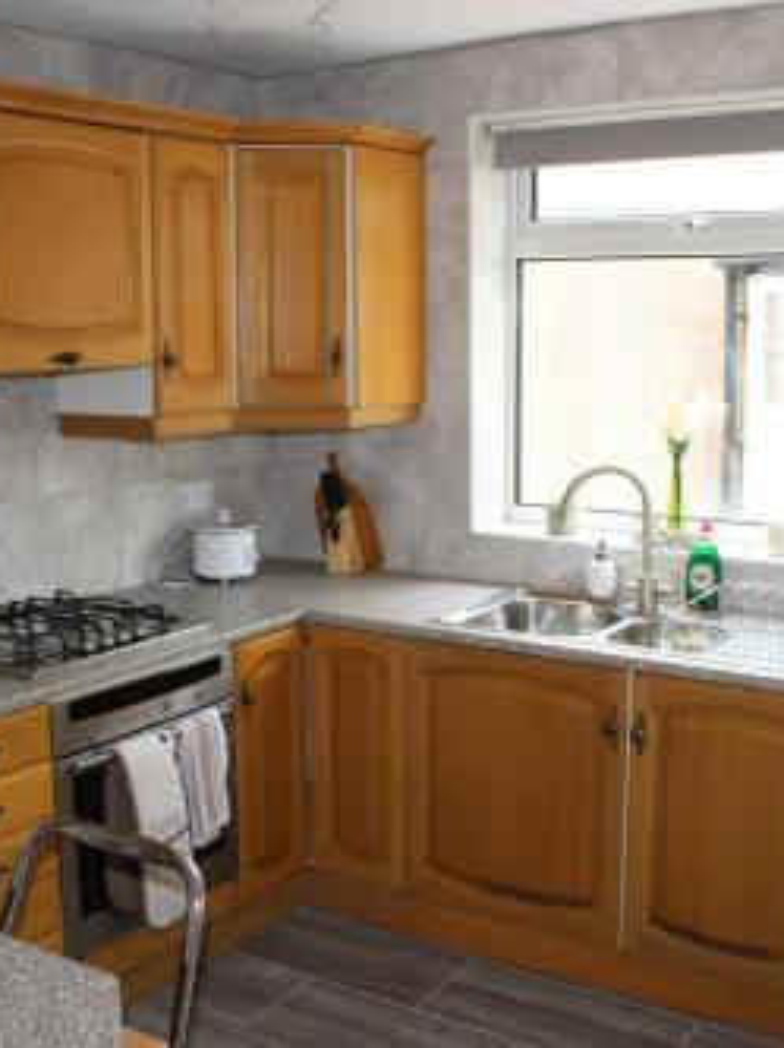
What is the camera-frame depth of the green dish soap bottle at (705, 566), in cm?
348.2
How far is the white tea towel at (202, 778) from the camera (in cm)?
316.6
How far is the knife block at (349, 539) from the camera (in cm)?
399.6
